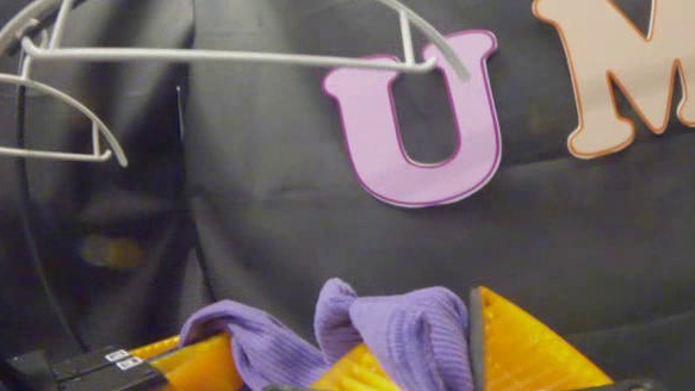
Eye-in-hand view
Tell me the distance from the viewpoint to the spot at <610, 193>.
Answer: 465 mm
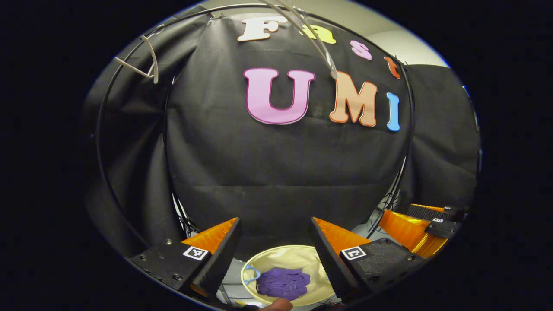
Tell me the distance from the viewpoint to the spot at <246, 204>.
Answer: 561 mm
